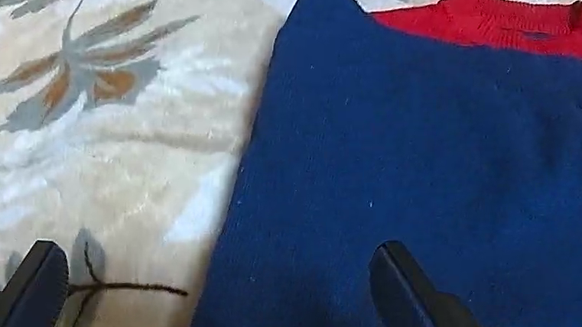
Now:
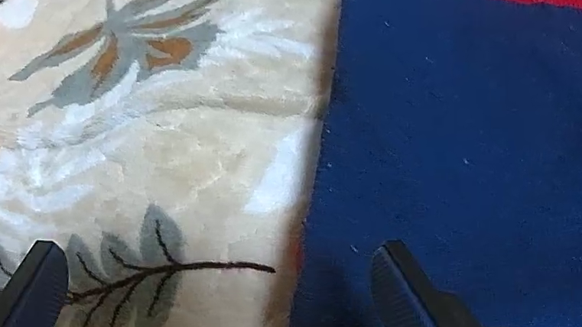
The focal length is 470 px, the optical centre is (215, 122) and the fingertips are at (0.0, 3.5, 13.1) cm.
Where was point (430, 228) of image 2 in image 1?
[326, 264]
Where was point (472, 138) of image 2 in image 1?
[381, 179]
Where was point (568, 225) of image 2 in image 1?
[469, 263]
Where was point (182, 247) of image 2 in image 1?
[106, 268]
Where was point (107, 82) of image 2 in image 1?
[56, 111]
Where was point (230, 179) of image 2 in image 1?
[154, 208]
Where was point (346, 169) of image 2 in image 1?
[253, 205]
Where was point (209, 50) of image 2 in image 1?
[149, 86]
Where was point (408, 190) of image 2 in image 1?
[310, 227]
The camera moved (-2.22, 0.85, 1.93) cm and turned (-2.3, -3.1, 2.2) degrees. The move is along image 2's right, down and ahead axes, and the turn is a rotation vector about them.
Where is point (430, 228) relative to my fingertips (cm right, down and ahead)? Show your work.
In image 1: (326, 264)
Lens distortion: too large to triangulate
Depth by eye: about 15.2 cm
Right of the camera: about 7.6 cm
Down from the camera: about 3.8 cm
From the fingertips = (right, down, depth) - fingertips = (7.6, 3.8, 15.2) - (0.0, 3.5, 13.1) = (7.6, 0.3, 2.1) cm
Would closing now pinch that exact spot? no
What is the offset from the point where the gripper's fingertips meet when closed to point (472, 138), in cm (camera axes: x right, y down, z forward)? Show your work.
In image 1: (381, 179)
Lens distortion: too large to triangulate
Depth by eye: about 17.3 cm
Right of the camera: about 10.6 cm
Down from the camera: about 0.7 cm
From the fingertips = (right, down, depth) - fingertips = (10.6, 0.7, 17.3) - (0.0, 3.5, 13.1) = (10.6, -2.8, 4.2) cm
Would closing now pinch that exact spot? no
